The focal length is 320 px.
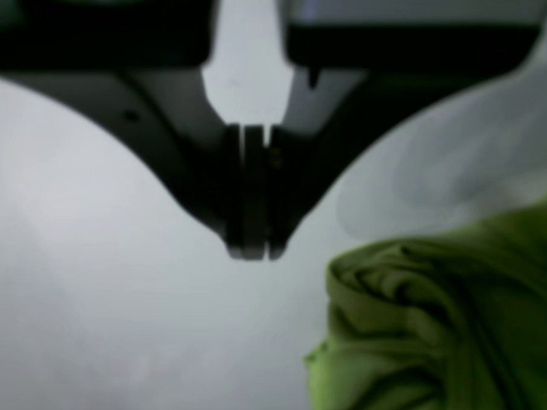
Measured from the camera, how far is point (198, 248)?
183mm

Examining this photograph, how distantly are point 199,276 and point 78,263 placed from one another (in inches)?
2.92

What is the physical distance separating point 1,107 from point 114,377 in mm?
173

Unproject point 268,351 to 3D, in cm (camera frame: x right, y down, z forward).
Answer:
(-0.3, 8.5, 18.7)

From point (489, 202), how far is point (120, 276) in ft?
0.675

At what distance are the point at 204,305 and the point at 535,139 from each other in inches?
7.62

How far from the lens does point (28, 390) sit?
192 millimetres

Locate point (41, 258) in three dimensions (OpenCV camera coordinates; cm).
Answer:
(-13.9, 3.2, 18.5)

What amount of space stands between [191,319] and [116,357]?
53 mm

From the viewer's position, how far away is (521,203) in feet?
0.581

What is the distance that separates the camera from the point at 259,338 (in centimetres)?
18.6

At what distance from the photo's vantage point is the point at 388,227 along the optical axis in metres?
0.180

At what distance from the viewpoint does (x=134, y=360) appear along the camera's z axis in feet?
0.621

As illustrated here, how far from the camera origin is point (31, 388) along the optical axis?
0.631 feet

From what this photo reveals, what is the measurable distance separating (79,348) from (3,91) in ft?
0.517

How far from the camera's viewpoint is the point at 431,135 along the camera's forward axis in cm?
17.5

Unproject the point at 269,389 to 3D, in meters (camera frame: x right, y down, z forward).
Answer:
(-0.003, 0.107, 0.189)

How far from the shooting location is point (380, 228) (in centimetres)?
18.0
